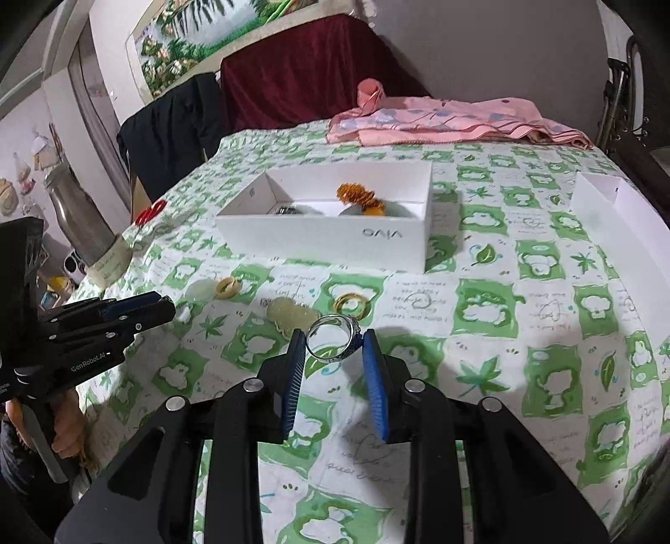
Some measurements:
The 3D distance between the spot at (271,351) and the spot at (472,314) comes to 0.130 m.
The 3D distance between the spot at (390,62) and the spot at (236,123) comes to 0.497 m.
The 3D distance between the spot at (340,183) and the spot at (286,239) comes to 0.093 m.
Looking at the spot at (340,183) and the spot at (271,351), the one further back is the spot at (340,183).
Seen from the camera, the spot at (247,250) lies at a depth of 0.237 m.
